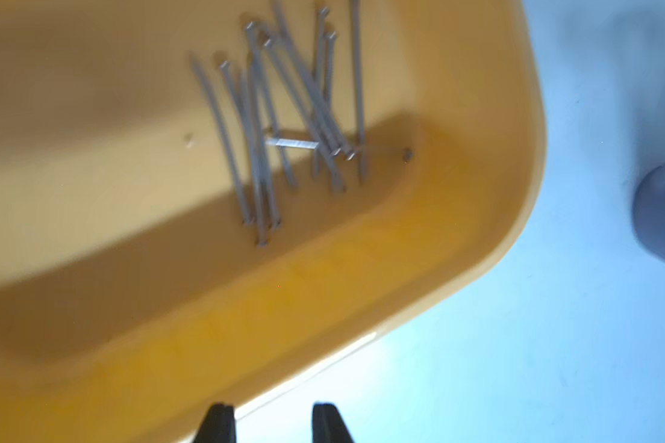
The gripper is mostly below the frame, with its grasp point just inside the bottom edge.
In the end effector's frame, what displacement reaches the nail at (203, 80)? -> left by 3.3 centimeters, up by 4.9 centimeters, forward by 11.4 centimeters
